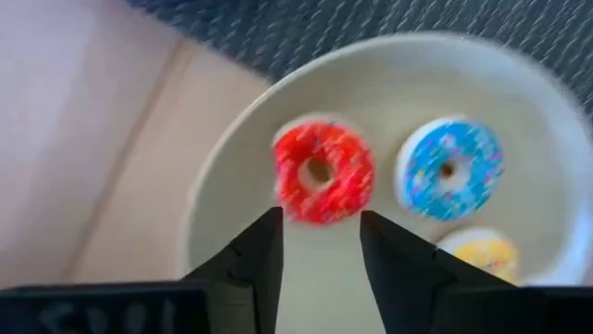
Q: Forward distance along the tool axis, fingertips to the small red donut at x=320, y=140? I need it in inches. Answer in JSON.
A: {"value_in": 1.0}
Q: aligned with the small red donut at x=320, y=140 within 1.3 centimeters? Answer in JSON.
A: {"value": false}
